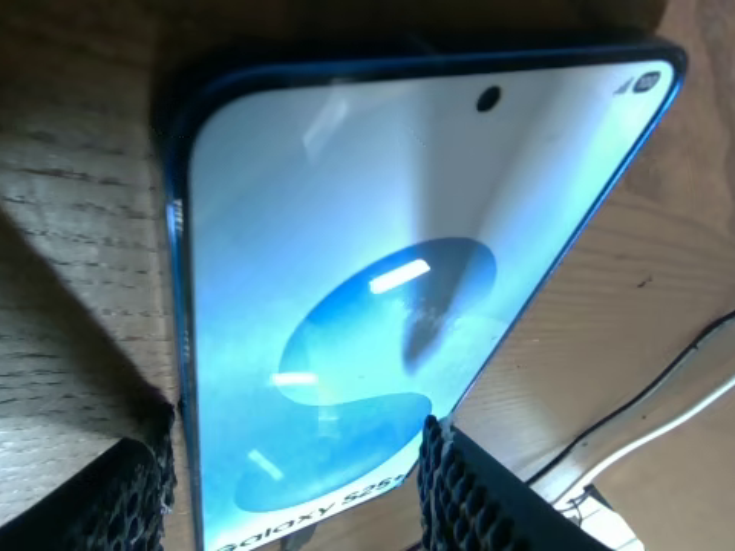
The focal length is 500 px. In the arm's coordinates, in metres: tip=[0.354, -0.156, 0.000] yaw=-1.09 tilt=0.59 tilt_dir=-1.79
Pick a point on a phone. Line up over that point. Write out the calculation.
Phone: at (391, 181)
Going straight down, the gripper lands at: (282, 431)
Offset right in the image ≈ 0.014 m
Offset up in the image ≈ 0.057 m
Image right, in the arm's axes = (cos(yaw), sin(yaw)) = (cos(-1.09), sin(-1.09)) = (0.462, -0.887)
Image up, in the arm's axes = (-sin(yaw), cos(yaw)) = (0.887, 0.462)
Move = offset right × image right + offset up × image up = 0.014 × (0.462, -0.887) + 0.057 × (0.887, 0.462) = (0.057, 0.014) m
Goal = tip + move = (0.354, -0.156) + (0.057, 0.014) = (0.411, -0.142) m
Distance to move = √(0.057² + 0.014²) = 0.059 m
Lined up before moving (within 0.02 m)? 0.059 ≥ 0.02, so no
